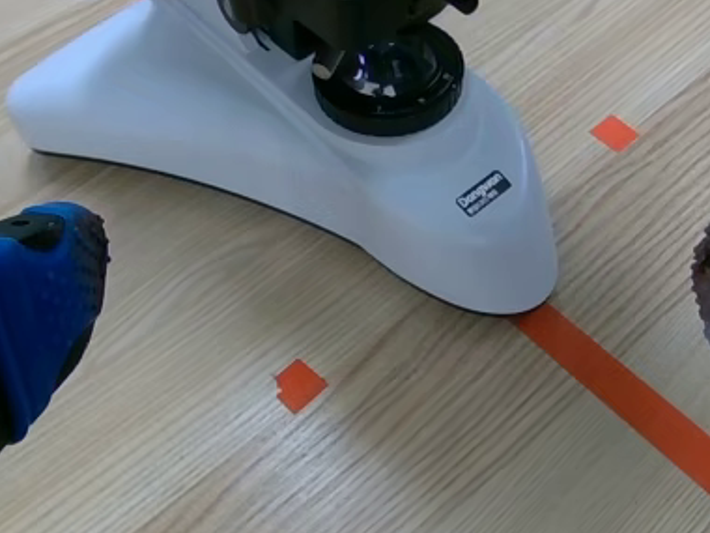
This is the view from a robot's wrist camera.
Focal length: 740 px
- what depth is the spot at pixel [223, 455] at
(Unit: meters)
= 0.309
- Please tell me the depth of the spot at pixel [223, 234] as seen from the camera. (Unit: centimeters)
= 37.1
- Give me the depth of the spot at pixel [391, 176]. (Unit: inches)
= 11.9
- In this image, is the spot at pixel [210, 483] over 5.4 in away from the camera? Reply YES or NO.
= YES
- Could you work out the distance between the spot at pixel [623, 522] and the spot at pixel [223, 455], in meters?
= 0.161
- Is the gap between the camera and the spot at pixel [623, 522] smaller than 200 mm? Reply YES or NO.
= NO
